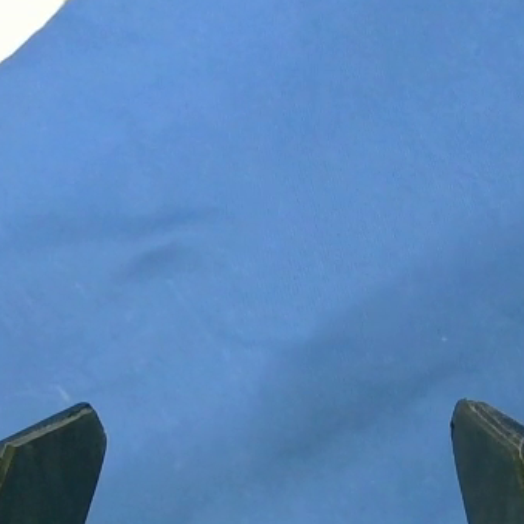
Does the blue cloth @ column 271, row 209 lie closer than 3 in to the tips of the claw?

nope

